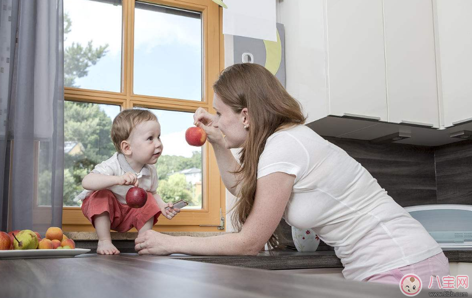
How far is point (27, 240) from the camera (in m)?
1.189
